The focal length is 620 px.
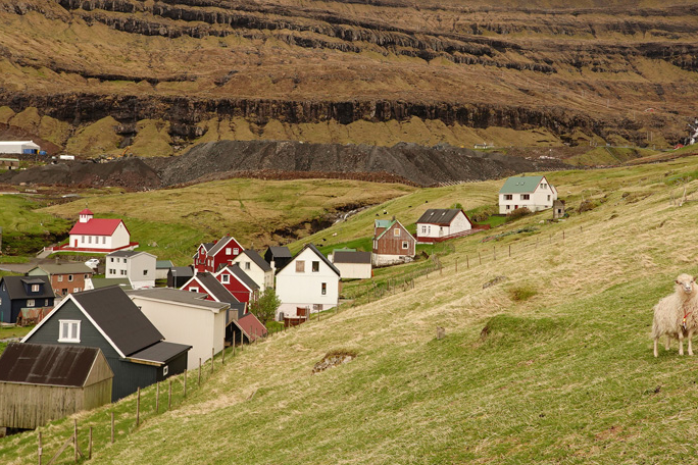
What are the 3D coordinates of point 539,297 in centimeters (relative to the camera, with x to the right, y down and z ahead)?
(1014, 343, 3327)

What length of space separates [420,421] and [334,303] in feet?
174

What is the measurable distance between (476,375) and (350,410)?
16.2ft

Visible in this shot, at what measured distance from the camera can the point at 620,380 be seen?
55.1ft

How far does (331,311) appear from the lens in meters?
56.7

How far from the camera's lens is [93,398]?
42166 millimetres

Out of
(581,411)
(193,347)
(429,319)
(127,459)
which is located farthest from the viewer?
(193,347)

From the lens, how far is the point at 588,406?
15.7m

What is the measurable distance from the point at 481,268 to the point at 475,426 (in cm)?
3595

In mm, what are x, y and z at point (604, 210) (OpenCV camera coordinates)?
(30693, -2691, 74501)

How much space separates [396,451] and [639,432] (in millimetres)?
6321

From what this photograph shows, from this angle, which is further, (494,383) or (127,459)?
(127,459)

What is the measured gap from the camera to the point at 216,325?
181 ft

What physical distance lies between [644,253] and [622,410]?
74.9ft

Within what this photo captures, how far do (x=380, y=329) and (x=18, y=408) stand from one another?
984 inches

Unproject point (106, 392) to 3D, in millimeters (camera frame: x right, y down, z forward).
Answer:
(-17152, 11251, 43925)

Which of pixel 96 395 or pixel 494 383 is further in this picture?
pixel 96 395

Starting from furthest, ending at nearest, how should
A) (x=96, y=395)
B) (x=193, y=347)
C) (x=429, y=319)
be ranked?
(x=193, y=347) → (x=96, y=395) → (x=429, y=319)

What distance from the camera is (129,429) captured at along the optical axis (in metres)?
33.1

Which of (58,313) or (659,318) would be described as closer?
(659,318)

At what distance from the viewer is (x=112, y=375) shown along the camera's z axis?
4481cm

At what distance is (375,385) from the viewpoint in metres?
26.1

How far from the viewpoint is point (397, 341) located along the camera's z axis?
32.8m
